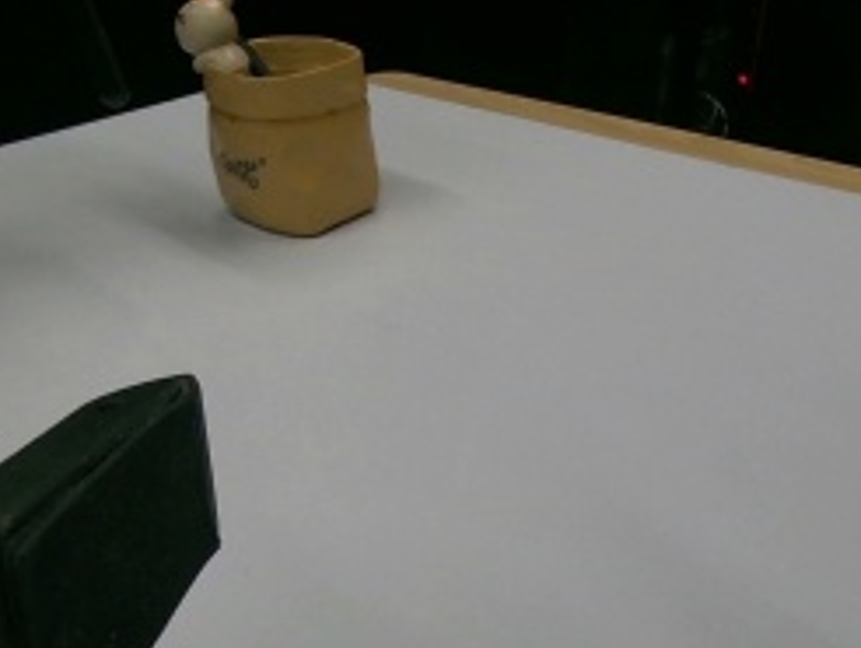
Q1. What would you say the width of the tan sack-shaped pot is?
A1. approx. 0.08 m

Q2. Can you tell how far the tan sack-shaped pot is from the camera?
A2. approx. 0.34 m

